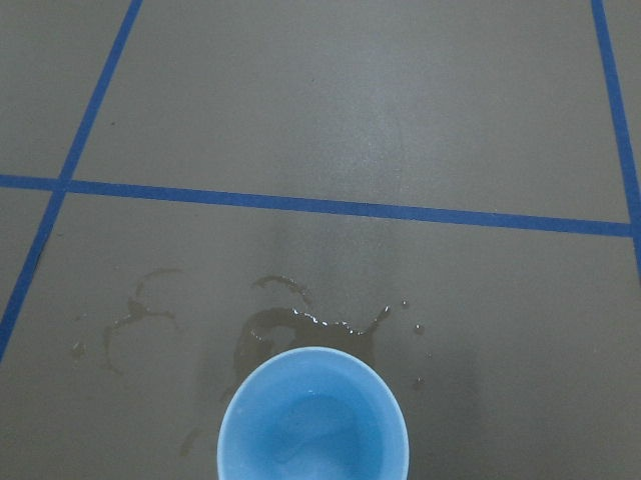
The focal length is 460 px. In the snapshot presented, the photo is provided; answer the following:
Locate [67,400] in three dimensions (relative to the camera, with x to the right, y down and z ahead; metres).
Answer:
(-0.150, 0.096, 0.272)

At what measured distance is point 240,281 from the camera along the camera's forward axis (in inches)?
11.77

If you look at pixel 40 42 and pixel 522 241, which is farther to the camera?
pixel 40 42

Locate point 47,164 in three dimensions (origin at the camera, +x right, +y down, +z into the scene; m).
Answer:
(-0.201, -0.054, 0.339)

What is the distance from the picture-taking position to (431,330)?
28.3cm

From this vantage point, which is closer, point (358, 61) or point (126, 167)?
point (126, 167)

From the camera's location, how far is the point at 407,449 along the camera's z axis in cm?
18.1

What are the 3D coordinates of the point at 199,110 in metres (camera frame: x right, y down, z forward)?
(-0.093, -0.098, 0.355)

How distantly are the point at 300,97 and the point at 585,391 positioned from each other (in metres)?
0.28

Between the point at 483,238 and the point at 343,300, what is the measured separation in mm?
102

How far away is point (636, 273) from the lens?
0.29m

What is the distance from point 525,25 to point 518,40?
0.02 metres

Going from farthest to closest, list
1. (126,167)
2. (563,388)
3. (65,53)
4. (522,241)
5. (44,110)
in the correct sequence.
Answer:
(65,53) → (44,110) → (126,167) → (522,241) → (563,388)

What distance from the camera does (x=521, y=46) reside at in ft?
1.22

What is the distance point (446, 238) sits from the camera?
1.006 ft

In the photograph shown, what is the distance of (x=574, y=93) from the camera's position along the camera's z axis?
35.1cm

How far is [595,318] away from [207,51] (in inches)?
13.55

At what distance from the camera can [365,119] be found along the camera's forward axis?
1.138ft

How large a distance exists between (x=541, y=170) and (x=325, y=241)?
16.1cm

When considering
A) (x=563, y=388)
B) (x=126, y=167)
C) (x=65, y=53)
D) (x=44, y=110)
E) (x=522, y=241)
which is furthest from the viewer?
(x=65, y=53)

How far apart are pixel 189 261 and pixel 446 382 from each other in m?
0.18

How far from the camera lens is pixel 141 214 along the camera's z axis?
0.32 meters

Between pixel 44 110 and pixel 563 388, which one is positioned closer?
pixel 563 388
